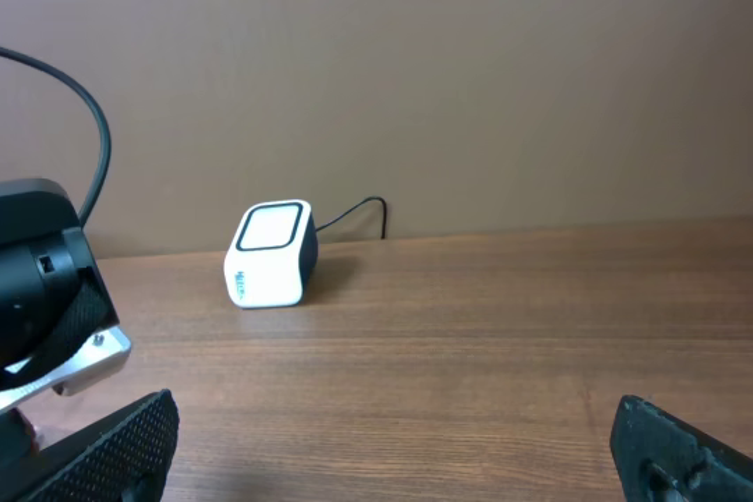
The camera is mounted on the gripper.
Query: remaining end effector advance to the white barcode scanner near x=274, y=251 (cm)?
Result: 38.5 centimeters
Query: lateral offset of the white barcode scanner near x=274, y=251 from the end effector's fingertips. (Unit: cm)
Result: Left 13.7 centimeters
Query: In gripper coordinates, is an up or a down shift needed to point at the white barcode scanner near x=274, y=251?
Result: Down
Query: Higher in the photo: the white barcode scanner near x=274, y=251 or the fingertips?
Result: The white barcode scanner near x=274, y=251
